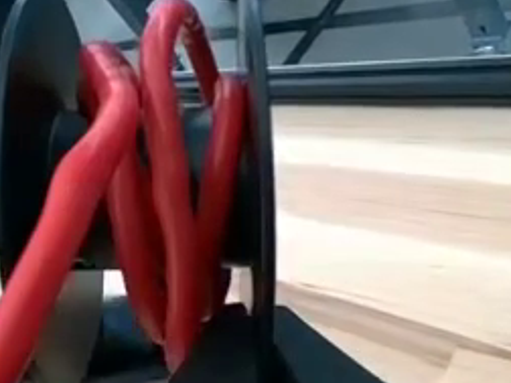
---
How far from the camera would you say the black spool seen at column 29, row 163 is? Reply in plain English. Maybe 10.9 centimetres.
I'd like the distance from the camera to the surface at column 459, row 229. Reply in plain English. Roughly 34.4 centimetres from the viewpoint.
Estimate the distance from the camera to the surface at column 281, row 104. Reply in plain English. 51.5 centimetres from the camera.
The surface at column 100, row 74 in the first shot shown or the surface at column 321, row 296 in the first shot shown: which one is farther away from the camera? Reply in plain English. The surface at column 321, row 296 in the first shot shown is farther.
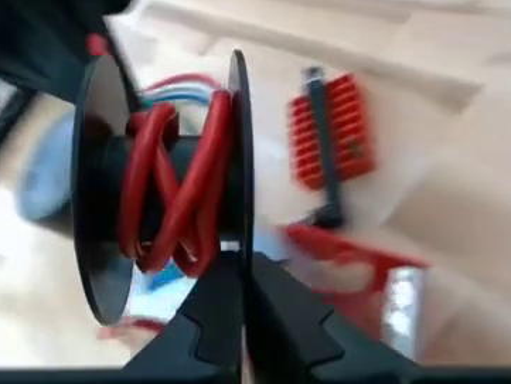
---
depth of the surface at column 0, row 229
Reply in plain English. About 52.0 centimetres.
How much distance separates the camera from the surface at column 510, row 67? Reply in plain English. Looks like 24.6 centimetres.
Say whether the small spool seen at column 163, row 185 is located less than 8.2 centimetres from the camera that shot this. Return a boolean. false
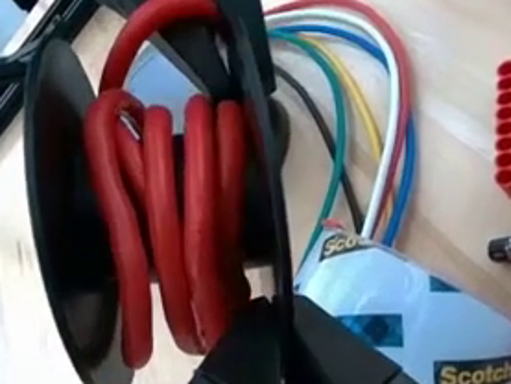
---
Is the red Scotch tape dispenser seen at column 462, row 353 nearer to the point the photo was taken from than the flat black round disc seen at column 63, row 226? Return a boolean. false
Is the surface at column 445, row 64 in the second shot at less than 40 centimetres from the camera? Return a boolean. true
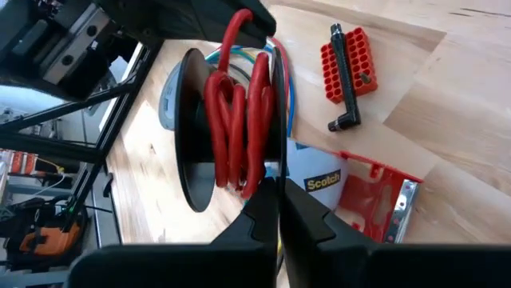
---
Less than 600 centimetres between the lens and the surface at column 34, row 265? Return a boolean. true
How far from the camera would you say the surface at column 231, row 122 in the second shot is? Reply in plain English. Looks like 11.0 centimetres.
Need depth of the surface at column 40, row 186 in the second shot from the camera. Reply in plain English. Somewhere near 34.5 centimetres.
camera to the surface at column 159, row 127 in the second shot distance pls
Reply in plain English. Its depth is about 11.0 centimetres.
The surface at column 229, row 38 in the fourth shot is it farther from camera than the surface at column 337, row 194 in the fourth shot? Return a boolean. false
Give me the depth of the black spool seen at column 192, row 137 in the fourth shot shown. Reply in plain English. Its depth is about 10.8 centimetres.
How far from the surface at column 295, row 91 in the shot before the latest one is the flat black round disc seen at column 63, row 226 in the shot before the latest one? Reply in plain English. Estimated: 29.4 centimetres.
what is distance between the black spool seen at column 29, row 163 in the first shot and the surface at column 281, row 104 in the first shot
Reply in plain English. Just about 41.5 centimetres.
